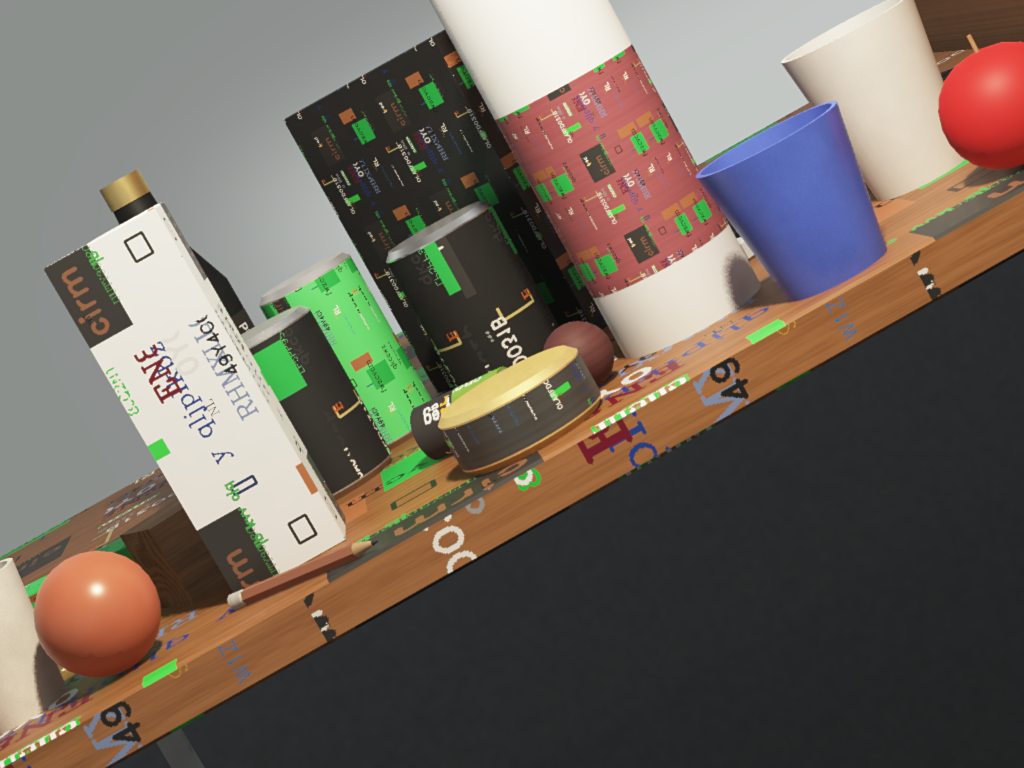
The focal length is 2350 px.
Relative to the camera, the ball at (97, 614) sits at a depth of 1.21 metres.
distance from the pencil at (298, 574) to the cup at (799, 202) is roughly 0.32 metres
Measured from the camera, the spot at pixel (513, 669) sits behind the pencil at (298, 574) by 3.15 metres.
The estimated depth of the cup at (799, 202) from the camera is 1.20 metres.
